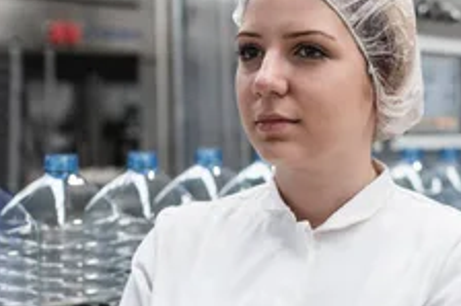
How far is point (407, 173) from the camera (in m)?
2.475
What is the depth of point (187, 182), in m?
2.057
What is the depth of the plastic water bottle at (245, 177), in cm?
208.8
